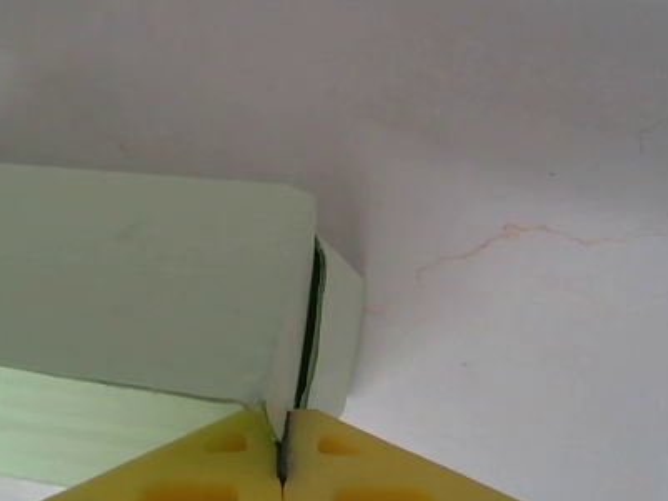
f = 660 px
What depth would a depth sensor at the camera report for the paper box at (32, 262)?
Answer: ~10.4 cm
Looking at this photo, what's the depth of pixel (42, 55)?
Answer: ~20.0 cm
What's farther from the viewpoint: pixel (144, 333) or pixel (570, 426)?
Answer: pixel (570, 426)
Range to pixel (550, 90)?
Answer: ~18.7 cm
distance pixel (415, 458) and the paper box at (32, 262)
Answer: ~6.8 cm
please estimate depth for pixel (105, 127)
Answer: ~20.1 cm
